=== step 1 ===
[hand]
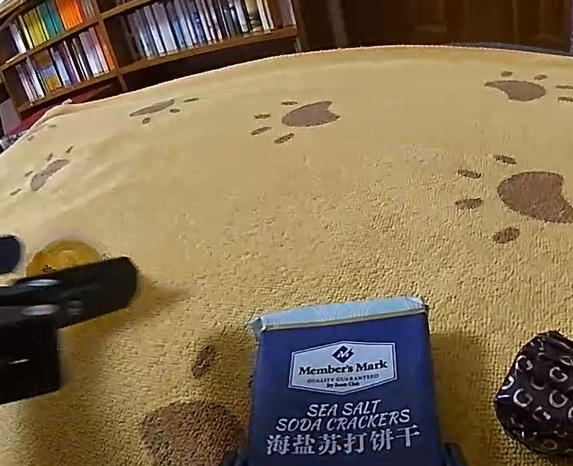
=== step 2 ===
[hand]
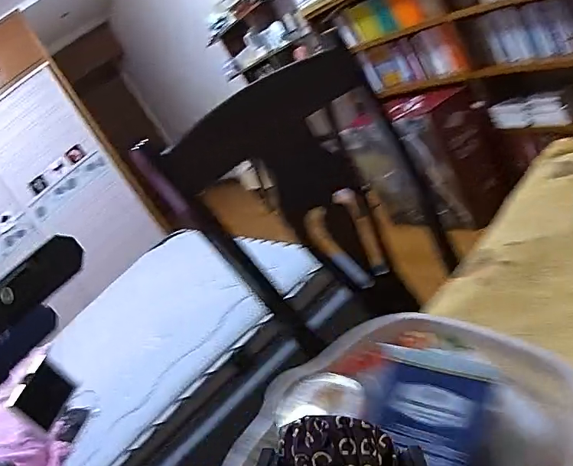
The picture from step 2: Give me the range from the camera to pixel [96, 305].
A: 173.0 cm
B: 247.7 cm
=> B
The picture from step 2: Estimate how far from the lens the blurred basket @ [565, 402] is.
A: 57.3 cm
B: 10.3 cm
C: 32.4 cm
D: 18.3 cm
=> D
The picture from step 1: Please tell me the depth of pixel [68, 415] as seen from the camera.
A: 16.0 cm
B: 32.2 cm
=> A
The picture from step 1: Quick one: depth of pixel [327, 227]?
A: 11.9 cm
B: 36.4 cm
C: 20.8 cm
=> C
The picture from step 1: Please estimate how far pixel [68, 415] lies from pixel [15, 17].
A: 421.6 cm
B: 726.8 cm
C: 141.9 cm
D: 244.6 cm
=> D
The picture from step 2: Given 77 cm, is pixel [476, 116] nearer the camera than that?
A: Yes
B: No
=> B
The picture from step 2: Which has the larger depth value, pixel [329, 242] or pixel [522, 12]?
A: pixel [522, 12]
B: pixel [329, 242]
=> A
